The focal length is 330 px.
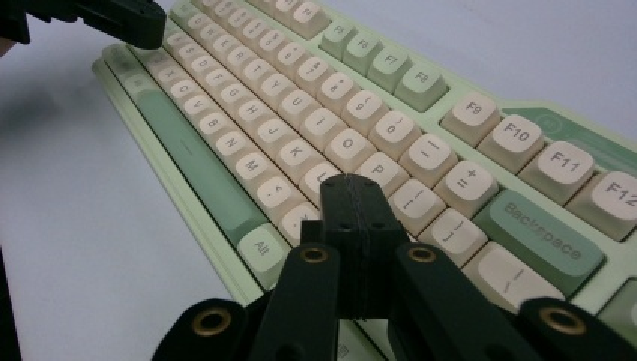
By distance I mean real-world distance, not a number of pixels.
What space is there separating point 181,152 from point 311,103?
0.229 feet

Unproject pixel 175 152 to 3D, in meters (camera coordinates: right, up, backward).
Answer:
(-0.072, 0.014, -0.165)

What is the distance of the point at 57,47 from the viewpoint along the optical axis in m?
0.296

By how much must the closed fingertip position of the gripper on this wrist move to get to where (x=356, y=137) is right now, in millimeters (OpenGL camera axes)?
(8, 25, -33)

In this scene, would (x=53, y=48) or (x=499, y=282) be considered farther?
(x=53, y=48)

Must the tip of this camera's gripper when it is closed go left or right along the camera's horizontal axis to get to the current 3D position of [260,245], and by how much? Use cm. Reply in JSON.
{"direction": "left", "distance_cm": 3.1}

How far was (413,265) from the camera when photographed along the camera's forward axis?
0.216ft

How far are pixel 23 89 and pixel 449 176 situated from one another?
0.335 m

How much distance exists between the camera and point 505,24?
214mm

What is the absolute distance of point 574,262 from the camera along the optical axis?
10.2cm

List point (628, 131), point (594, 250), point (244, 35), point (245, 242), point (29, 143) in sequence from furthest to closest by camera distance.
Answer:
1. point (29, 143)
2. point (244, 35)
3. point (628, 131)
4. point (245, 242)
5. point (594, 250)

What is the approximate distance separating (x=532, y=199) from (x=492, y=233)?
0.021m

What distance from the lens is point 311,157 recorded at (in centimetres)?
14.6

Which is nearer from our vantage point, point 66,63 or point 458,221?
point 458,221

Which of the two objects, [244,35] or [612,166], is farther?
[244,35]

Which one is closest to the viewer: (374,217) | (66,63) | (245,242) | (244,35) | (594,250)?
(374,217)

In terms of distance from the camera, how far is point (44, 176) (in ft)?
0.692

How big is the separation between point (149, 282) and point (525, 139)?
0.584 feet

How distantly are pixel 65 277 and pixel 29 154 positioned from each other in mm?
112

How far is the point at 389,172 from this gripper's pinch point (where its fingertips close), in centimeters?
3.1

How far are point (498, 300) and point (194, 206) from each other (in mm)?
126

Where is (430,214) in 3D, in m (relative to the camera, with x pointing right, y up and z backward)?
(0.042, -0.013, -0.122)

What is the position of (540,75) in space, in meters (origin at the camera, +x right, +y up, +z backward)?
(0.128, 0.060, -0.186)

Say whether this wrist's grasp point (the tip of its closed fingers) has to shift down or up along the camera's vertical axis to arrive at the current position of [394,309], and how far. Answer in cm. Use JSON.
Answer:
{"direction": "down", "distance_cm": 2.1}

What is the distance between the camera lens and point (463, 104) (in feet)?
0.450

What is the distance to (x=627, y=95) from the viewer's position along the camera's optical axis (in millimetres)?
170

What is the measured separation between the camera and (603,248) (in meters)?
0.108
